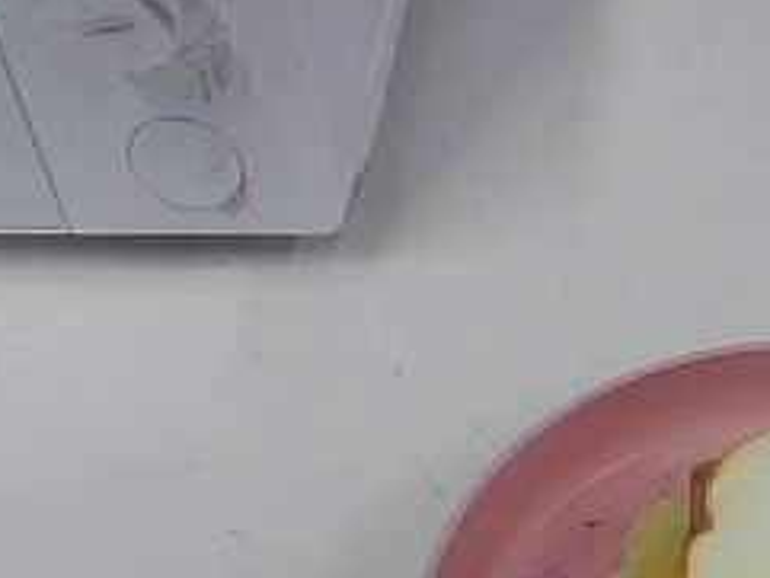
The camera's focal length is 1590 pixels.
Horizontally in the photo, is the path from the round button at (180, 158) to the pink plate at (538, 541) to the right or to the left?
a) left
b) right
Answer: b)
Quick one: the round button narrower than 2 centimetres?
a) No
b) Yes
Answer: a)
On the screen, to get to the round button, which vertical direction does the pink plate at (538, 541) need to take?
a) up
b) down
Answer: a)
